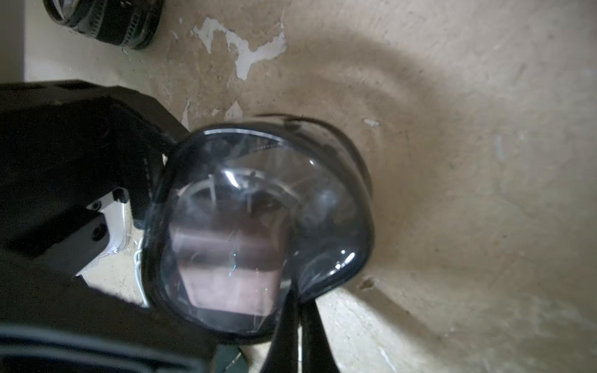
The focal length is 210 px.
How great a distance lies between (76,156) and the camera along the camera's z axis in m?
0.08

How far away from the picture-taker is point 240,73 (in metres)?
0.12

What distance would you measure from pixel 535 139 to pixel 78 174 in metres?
0.17

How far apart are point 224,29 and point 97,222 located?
0.373 ft

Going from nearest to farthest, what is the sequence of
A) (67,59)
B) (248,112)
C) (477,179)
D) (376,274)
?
(477,179), (376,274), (248,112), (67,59)

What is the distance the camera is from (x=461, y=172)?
0.08 metres

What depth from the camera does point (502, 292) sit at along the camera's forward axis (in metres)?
0.08

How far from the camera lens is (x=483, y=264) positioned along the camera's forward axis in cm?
8.0

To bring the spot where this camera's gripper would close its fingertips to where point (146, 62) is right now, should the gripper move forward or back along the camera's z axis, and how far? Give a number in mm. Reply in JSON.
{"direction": "forward", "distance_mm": 59}

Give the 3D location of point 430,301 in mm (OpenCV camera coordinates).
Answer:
(57, 47, 90)

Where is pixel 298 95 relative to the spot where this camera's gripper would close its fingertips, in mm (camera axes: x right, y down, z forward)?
(0, -93, 9)

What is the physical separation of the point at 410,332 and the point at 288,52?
136 mm

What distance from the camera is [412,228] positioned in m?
0.09

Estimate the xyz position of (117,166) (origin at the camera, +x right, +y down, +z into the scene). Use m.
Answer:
(-0.086, -0.009, 0.100)

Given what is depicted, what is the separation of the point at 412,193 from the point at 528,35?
58 millimetres

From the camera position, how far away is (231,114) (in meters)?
0.12

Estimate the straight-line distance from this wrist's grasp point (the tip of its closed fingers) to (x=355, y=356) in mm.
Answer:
47

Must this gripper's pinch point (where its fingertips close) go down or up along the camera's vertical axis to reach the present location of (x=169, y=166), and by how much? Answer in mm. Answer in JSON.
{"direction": "up", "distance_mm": 58}

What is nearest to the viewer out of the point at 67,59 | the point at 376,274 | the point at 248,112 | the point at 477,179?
the point at 477,179

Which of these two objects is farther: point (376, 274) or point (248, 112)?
point (248, 112)

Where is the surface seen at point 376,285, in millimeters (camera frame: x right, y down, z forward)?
(38, 44, 99)

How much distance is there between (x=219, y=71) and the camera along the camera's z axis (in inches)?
4.91

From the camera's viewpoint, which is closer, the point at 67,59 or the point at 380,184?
the point at 380,184

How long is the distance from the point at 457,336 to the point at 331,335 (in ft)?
0.19

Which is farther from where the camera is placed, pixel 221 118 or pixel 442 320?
pixel 221 118

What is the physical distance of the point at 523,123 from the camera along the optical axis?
7.0cm

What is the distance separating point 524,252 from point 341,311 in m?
0.08
